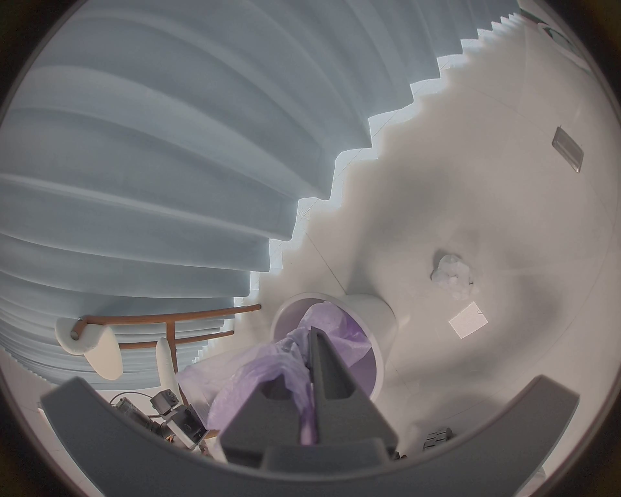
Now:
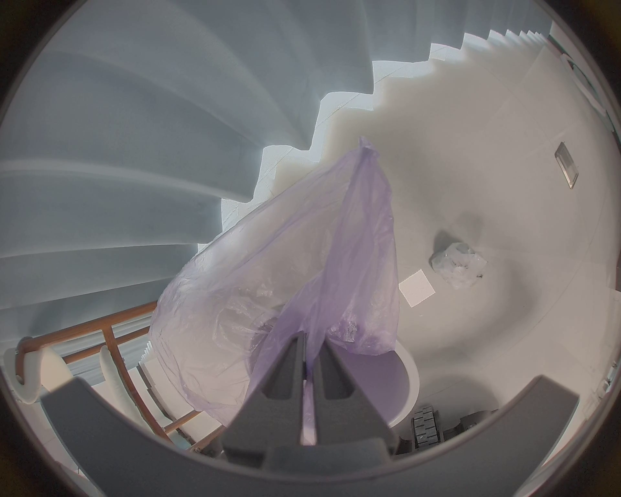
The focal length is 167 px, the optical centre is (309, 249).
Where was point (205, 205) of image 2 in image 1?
[257, 243]
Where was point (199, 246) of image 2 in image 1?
[251, 273]
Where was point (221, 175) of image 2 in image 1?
[268, 221]
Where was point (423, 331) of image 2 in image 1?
[433, 345]
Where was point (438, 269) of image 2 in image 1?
[437, 283]
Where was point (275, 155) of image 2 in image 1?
[307, 204]
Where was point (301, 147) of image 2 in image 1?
[323, 198]
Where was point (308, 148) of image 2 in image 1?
[328, 198]
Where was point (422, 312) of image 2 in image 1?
[430, 326]
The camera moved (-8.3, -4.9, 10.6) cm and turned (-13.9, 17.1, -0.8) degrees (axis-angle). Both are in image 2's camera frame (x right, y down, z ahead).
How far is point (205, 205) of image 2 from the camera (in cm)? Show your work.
Same point in image 1: (257, 243)
Lens distortion: too large to triangulate
Depth by eye ≈ 42.1 cm
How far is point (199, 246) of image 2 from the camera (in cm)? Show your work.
Same point in image 1: (251, 273)
Lens distortion: too large to triangulate
Depth by eye ≈ 54.8 cm
